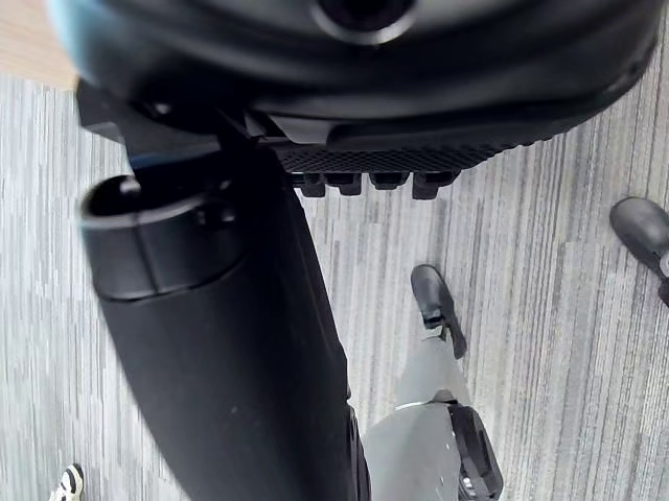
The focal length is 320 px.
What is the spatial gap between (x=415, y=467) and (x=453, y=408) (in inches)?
3.73

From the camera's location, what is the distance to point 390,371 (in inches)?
27.97

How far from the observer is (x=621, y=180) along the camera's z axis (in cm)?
50.2

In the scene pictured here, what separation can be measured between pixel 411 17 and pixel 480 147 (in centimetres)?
4.1

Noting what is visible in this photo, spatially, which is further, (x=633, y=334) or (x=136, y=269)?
(x=633, y=334)

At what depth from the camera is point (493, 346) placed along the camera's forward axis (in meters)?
0.608

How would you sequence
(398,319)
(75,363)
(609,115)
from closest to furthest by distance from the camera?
(609,115), (398,319), (75,363)

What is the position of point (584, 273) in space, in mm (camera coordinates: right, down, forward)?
(417, 33, 536)

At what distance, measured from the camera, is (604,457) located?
545 mm

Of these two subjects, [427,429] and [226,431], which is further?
[427,429]

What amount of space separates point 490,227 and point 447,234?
3.10 inches

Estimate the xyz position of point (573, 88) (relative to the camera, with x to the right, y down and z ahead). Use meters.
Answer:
(0.039, -0.028, 0.052)

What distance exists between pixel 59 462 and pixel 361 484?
2133 mm

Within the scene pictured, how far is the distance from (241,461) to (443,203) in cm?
63.5

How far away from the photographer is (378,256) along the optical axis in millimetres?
710

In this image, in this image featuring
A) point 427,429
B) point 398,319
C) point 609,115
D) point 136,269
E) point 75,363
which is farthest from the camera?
point 75,363

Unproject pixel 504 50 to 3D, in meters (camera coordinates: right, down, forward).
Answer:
(0.024, -0.030, 0.045)

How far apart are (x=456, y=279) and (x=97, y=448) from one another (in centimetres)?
162.6

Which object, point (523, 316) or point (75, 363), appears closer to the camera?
point (523, 316)

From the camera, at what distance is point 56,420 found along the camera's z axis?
57.71 inches

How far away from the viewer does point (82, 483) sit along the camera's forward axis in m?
1.367

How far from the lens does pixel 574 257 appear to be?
1.775ft

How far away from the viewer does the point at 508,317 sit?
593 mm
